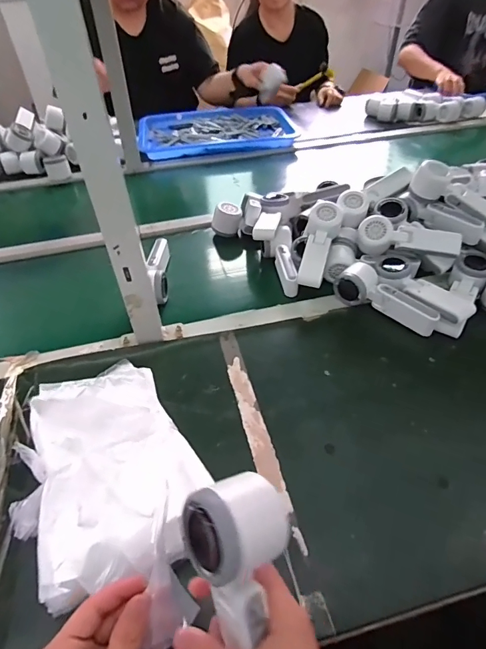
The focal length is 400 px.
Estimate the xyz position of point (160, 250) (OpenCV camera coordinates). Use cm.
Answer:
(-15.6, -14.0, 76.8)

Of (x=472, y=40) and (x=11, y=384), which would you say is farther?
(x=472, y=40)

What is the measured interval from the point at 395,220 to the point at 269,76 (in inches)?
29.90

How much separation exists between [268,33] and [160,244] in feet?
3.99

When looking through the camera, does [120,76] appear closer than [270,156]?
Yes

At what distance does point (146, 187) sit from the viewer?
1.16m

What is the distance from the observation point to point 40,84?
0.97 metres

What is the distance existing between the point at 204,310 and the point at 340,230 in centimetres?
29.4

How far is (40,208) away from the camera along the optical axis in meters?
1.85

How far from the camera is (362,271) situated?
667mm

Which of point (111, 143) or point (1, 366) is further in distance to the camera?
point (111, 143)

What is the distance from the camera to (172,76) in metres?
1.50

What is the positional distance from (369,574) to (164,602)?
8.13 inches

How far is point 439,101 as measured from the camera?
4.146ft

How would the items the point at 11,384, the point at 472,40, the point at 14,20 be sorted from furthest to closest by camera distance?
the point at 472,40 → the point at 14,20 → the point at 11,384

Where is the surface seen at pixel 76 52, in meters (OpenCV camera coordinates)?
(-0.386, -0.630, 0.938)

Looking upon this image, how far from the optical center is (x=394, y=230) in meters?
0.69

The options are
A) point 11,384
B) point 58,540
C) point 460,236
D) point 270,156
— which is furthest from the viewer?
point 270,156

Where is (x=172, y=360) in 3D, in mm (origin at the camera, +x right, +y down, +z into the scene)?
(-104, 52, 594)

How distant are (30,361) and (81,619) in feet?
1.37

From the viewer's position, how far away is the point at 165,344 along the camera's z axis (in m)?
0.62

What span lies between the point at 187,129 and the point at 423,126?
0.75m

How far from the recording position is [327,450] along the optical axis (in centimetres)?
49.1
